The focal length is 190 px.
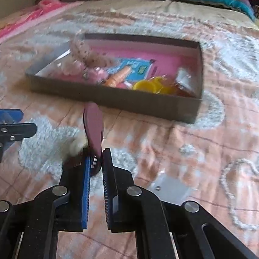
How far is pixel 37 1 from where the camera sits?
1.86 meters

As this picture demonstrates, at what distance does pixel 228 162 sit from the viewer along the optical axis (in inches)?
8.12

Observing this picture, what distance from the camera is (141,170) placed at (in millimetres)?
210

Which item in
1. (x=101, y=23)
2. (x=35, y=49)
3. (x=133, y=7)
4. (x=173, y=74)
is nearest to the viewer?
(x=173, y=74)

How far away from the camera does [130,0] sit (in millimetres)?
1020

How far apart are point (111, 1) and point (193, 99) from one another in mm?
1183

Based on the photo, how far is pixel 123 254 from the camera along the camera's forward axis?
14.9cm

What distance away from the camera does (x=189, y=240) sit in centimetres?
6.2

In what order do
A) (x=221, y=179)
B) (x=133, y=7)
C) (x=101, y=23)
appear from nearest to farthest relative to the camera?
(x=221, y=179) < (x=101, y=23) < (x=133, y=7)

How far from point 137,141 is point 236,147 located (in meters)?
0.14

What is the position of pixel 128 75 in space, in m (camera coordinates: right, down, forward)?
(-0.001, -0.097, 0.332)

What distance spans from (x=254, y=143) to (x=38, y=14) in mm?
1138

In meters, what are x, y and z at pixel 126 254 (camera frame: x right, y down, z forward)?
(0.003, 0.118, 0.148)

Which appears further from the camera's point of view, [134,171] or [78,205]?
[134,171]

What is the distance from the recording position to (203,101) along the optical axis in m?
0.28

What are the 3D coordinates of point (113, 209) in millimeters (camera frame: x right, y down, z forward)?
(-6, 36, 78)

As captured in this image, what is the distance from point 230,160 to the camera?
0.21m

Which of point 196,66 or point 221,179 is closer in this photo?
point 221,179

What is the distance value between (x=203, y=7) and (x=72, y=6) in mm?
854

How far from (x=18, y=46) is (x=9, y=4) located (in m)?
2.39

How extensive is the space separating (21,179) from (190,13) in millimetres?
918

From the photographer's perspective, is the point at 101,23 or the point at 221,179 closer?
the point at 221,179

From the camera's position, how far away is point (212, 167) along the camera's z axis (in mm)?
204
